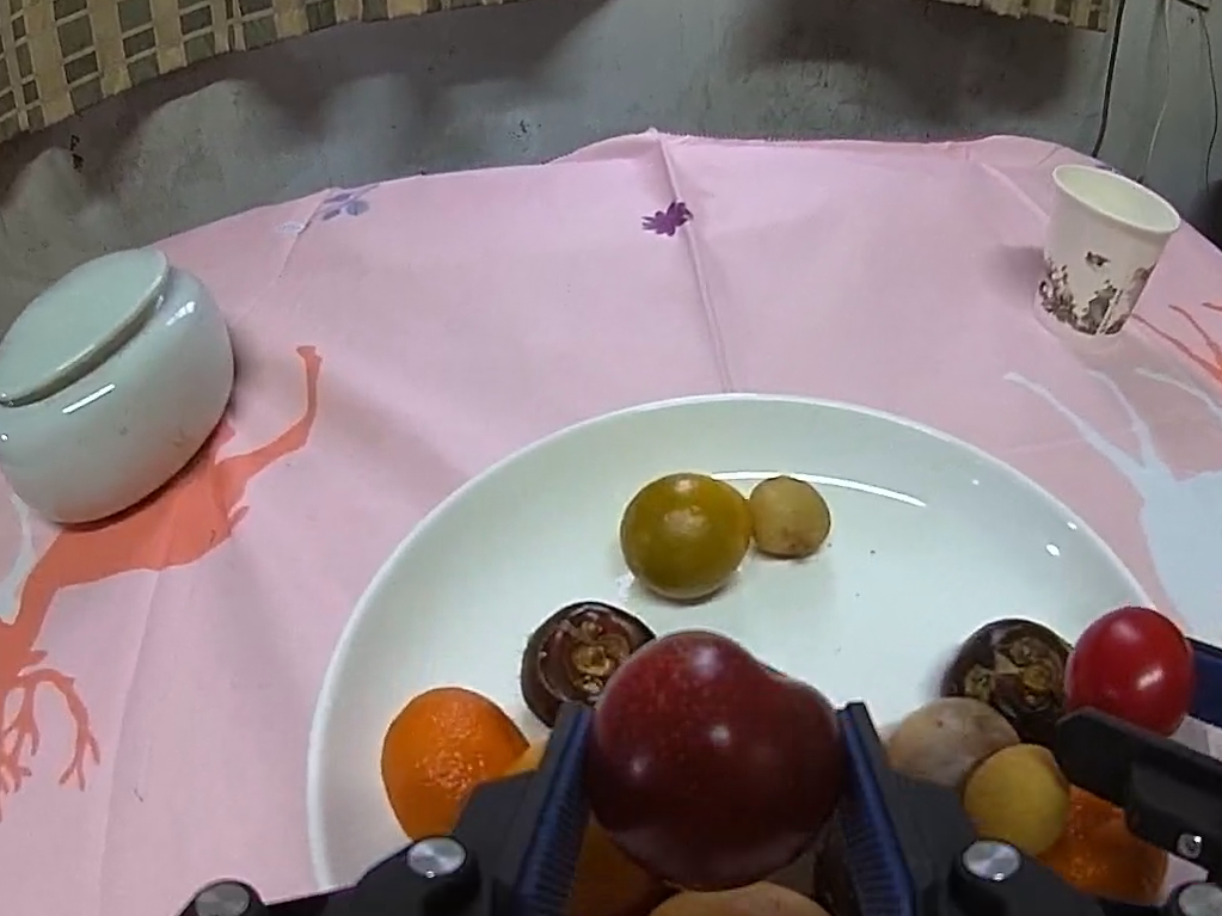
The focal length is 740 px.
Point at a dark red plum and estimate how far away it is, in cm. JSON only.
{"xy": [704, 758], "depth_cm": 9.6}
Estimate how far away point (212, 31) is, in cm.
55.4
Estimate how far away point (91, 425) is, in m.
0.219
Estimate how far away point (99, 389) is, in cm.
21.8
